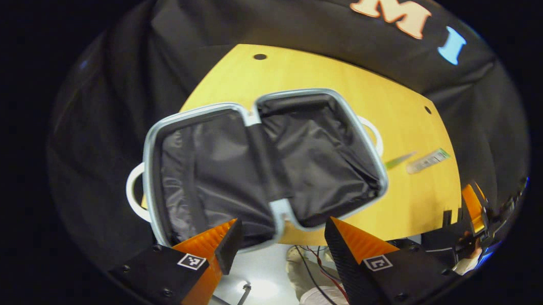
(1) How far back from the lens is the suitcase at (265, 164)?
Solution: 26.8 cm.
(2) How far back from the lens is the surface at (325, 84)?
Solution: 49.0 cm.
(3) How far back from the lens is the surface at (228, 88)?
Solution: 44.5 cm.
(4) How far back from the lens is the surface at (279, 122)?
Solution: 38.4 cm.
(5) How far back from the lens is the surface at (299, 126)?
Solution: 37.8 cm.
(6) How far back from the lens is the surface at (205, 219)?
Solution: 24.0 cm.
